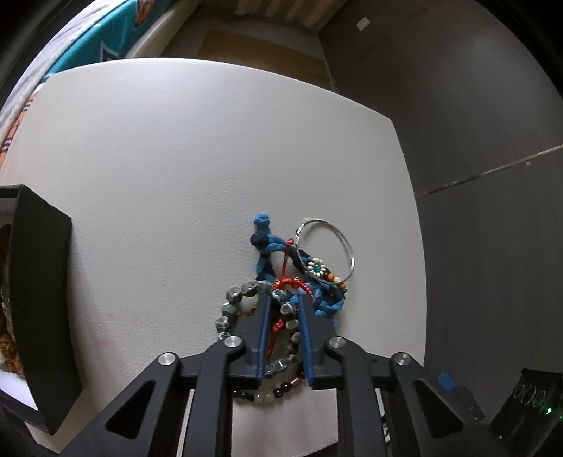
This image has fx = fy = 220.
**For this image, determine the depth of the surface at <446, 341>. In cm, please. Answer in a sentence.**
As far as I can tell, the surface at <446, 341> is 43.5 cm from the camera.

**Seen from the camera, which is farther off, the beads at <287, 309> or the surface at <423, 195>? Answer in a sentence.**
For the beads at <287, 309> versus the surface at <423, 195>, the deeper object is the surface at <423, 195>.

**Give me the range from the camera to the surface at <392, 223>. In cm, please. Answer in a sentence.**
The surface at <392, 223> has a depth from the camera of 19.8 cm.

**The beads at <287, 309> to the surface at <273, 135>, how far? In cm, please. Answer in a sentence.**
A string stretched from the beads at <287, 309> to the surface at <273, 135> would measure 12.9 cm.

**What's the additional depth of the surface at <424, 277> compared with the surface at <273, 135>? In cm, please. Answer in a sentence.**
The depth of the surface at <424, 277> minus the depth of the surface at <273, 135> comes out to 5.3 cm.

**Measure the surface at <423, 195> to the surface at <446, 341>, straight line. In cm, please. Answer in a sentence.**
The surface at <423, 195> and the surface at <446, 341> are 43.3 cm apart.

**I need the actual distance from the surface at <392, 223> to the surface at <382, 95>, not the on-screen one. In cm, please. Answer in a sentence.**
The actual distance between the surface at <392, 223> and the surface at <382, 95> is close to 76.8 cm.

**Work out how far the surface at <229, 177> is from the camera's viewpoint. In cm, please. Answer in a sentence.**
The camera depth at the surface at <229, 177> is 13.6 cm.

